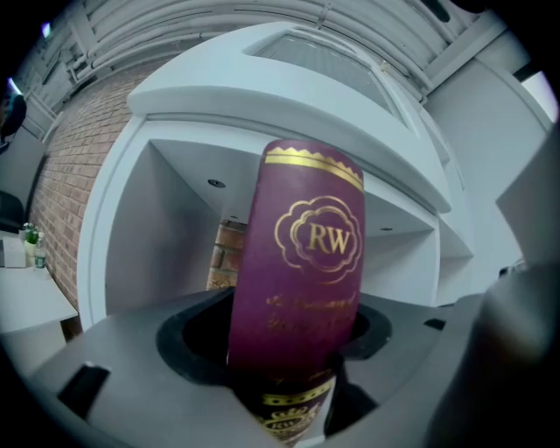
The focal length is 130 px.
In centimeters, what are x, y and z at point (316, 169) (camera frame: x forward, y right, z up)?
(4.7, 1.3, 2.0)

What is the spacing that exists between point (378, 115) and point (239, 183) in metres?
0.12

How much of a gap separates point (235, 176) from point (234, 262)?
0.946ft

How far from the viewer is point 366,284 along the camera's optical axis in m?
0.18

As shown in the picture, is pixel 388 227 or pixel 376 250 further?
pixel 376 250

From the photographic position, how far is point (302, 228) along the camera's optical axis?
45 millimetres

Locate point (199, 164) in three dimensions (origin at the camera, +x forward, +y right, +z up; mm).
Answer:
(74, -52, 38)

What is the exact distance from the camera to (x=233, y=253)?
328 millimetres

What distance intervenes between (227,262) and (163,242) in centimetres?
25.4

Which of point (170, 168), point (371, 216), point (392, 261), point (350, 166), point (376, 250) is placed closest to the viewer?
point (350, 166)

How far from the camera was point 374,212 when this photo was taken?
0.319 ft

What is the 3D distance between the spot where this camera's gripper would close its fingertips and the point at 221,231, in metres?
0.27

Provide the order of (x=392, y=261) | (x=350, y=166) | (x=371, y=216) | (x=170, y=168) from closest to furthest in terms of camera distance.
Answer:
(x=350, y=166) → (x=170, y=168) → (x=371, y=216) → (x=392, y=261)

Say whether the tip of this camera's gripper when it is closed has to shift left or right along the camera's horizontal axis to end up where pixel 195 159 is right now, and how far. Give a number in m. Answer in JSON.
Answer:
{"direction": "left", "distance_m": 0.060}

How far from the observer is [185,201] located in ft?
0.37

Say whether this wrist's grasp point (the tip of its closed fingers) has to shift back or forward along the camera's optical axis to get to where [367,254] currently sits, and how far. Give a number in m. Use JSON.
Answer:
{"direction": "forward", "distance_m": 0.077}

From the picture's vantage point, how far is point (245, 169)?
0.08 m

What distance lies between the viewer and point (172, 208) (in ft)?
0.31

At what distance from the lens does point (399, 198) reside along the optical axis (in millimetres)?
81

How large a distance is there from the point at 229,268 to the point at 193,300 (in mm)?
277

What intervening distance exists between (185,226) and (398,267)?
0.26 meters

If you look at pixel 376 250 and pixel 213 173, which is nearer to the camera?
pixel 213 173

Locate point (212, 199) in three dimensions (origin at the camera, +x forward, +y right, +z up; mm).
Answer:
(147, -82, 30)

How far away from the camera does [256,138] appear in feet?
0.20

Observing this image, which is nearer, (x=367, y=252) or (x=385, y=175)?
(x=385, y=175)

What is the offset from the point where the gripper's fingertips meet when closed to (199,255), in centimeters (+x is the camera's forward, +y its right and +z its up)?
(7.0, -13.0, 0.6)
